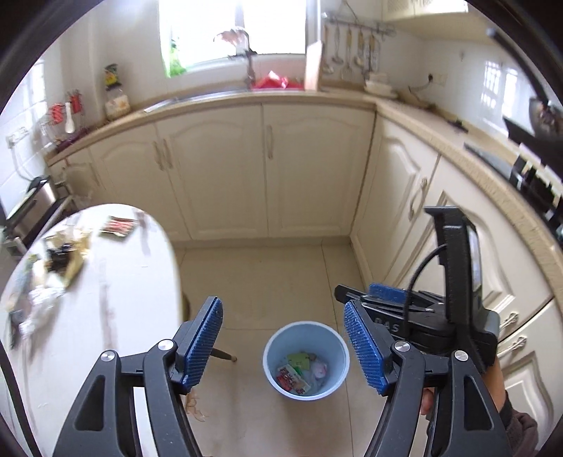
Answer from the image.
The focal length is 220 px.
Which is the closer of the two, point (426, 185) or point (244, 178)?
Point (426, 185) is closest.
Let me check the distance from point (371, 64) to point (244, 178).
They're about 100.1 centimeters apart.
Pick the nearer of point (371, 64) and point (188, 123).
Looks like point (188, 123).
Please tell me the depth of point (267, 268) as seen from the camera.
It's 113.8 centimeters away.
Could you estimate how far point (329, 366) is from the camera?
Depth: 69.1 centimeters.
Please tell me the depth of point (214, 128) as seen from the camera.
Point (214, 128) sits about 75.3 centimeters away.
